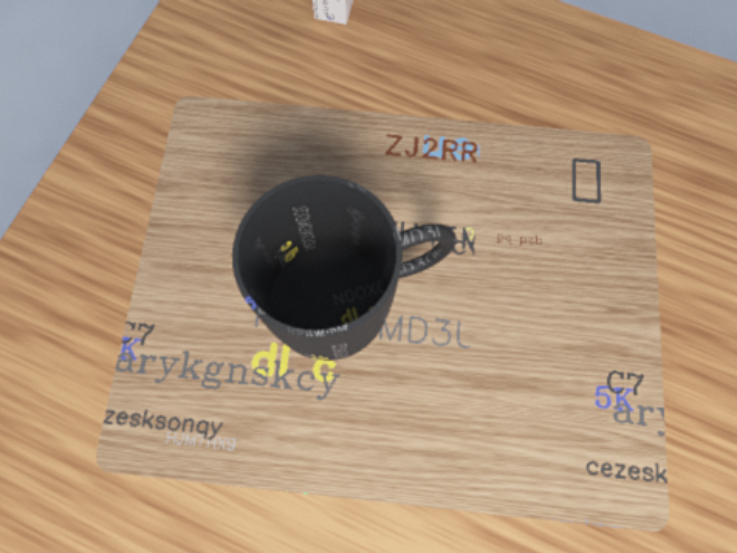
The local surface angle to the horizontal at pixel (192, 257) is 0 degrees.
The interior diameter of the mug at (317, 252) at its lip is 0.081 m.
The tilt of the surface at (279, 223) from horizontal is 89 degrees.
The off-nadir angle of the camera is 17 degrees.
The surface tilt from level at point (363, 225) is 89 degrees.
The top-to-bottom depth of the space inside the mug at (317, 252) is 0.094 m.
